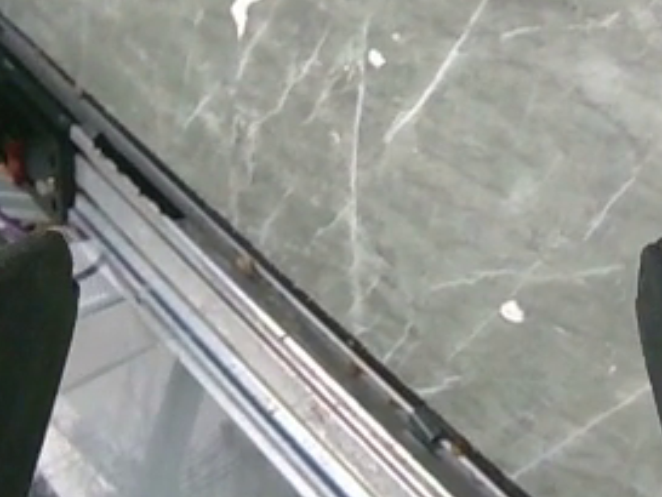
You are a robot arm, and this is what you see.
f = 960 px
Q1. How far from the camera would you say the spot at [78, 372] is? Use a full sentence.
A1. The spot at [78, 372] lies at roughly 739 mm from the camera.

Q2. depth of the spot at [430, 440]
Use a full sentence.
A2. The camera sees the spot at [430, 440] at a depth of 421 mm.

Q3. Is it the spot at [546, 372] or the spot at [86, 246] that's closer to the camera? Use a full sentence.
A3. Of the spot at [546, 372] and the spot at [86, 246], the lower depth value goes to the spot at [546, 372].

